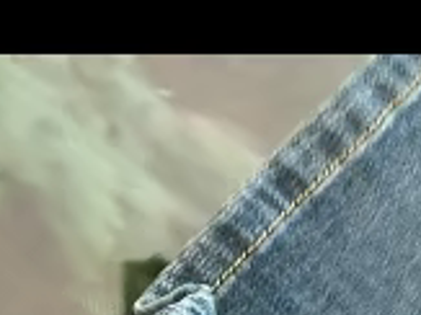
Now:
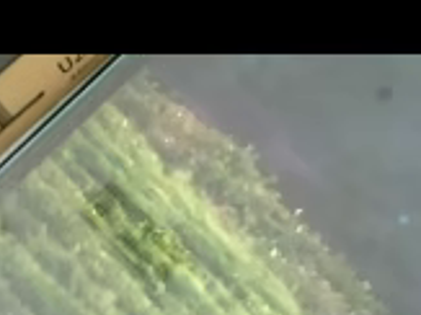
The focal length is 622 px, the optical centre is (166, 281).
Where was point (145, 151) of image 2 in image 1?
out of view
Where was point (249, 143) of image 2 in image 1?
out of view
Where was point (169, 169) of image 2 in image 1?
out of view
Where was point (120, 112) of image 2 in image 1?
out of view
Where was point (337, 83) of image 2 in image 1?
out of view
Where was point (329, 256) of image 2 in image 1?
out of view
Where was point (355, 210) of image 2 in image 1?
out of view
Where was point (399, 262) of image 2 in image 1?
out of view
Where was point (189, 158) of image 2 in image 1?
out of view
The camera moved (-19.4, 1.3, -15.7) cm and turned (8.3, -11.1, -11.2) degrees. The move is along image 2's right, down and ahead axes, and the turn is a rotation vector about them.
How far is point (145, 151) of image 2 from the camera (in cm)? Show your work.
Match in image 1: out of view, so can't triangulate
Depth ≈ 41.8 cm
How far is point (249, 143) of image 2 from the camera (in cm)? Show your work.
Match in image 1: out of view, so can't triangulate
Depth ≈ 40.5 cm
